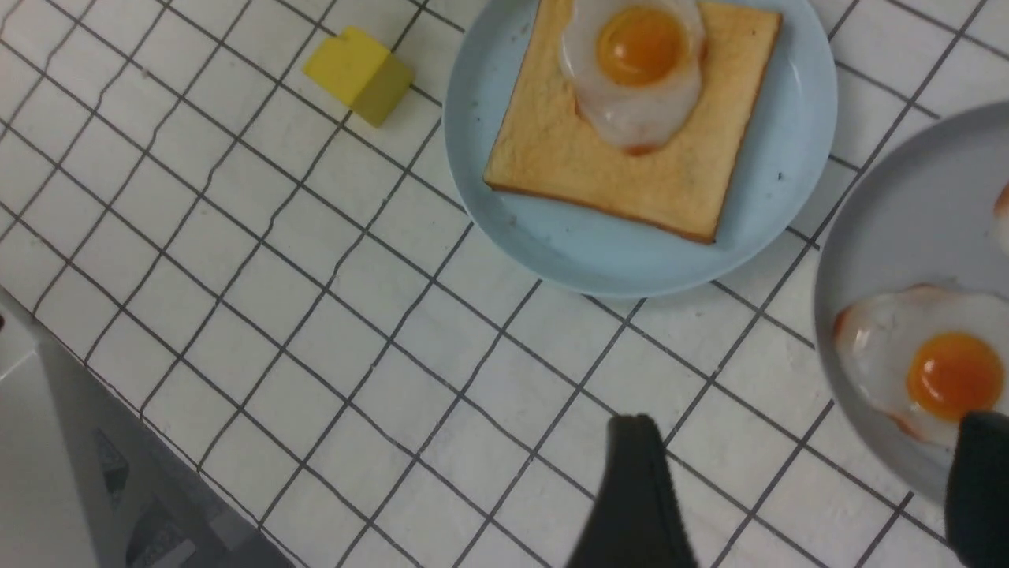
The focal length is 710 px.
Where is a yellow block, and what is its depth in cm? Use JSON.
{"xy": [355, 68], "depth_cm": 36.8}
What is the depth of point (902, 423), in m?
0.32
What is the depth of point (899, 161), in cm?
32.2
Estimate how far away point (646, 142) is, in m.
0.34
